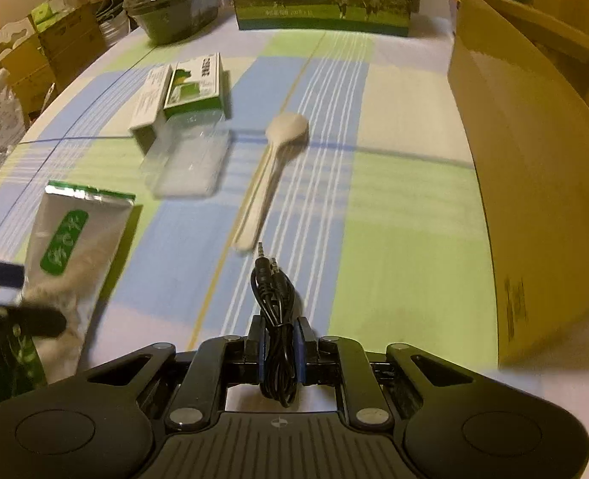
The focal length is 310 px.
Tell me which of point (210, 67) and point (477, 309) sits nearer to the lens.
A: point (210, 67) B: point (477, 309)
B
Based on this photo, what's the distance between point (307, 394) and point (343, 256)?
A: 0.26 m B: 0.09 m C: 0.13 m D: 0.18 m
B
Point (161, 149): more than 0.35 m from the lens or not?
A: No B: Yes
A
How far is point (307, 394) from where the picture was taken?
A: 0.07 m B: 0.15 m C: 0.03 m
B
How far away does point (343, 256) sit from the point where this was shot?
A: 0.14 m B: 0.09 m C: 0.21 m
C
